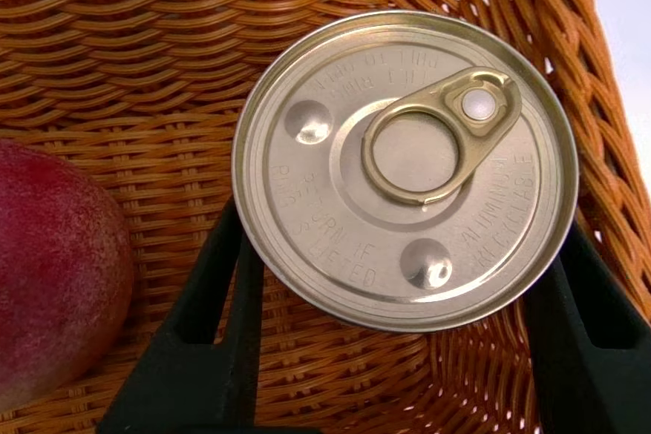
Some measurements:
Along its longest axis, how long is the gold pull-tab lid?
3.3 cm.
What does the gold pull-tab lid measure across?
1.9 cm.
Would you say the can is wider than 10 cm?
No.
The can @ <404, 159> from the gold pull-tab lid @ <474, 99>, distance?
1.9 cm.
